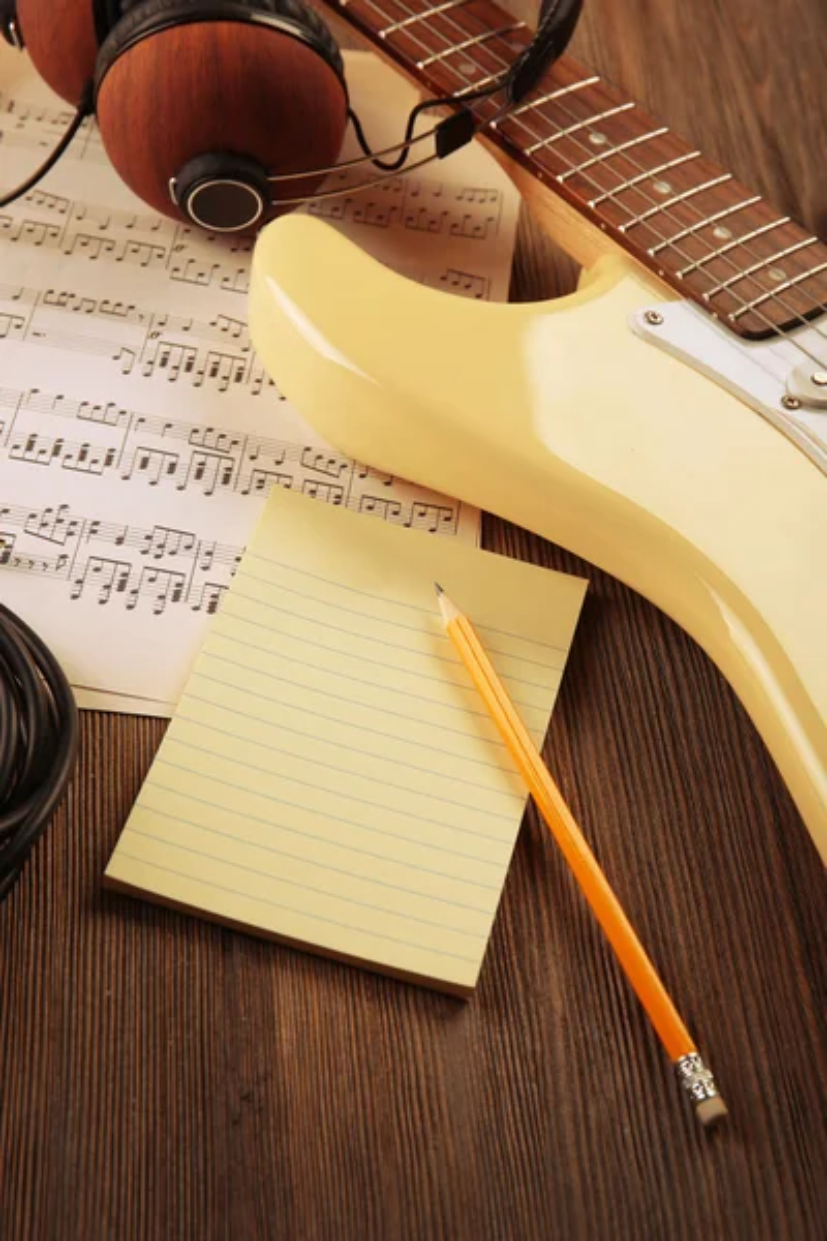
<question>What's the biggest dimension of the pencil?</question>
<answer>18.5cm</answer>
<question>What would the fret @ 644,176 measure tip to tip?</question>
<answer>4.6cm</answer>
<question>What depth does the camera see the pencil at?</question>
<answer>56.3cm</answer>
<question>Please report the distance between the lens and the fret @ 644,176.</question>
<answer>69.5cm</answer>
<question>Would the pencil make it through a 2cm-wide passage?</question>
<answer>Yes</answer>
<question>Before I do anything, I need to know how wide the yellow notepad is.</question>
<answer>11.5cm</answer>
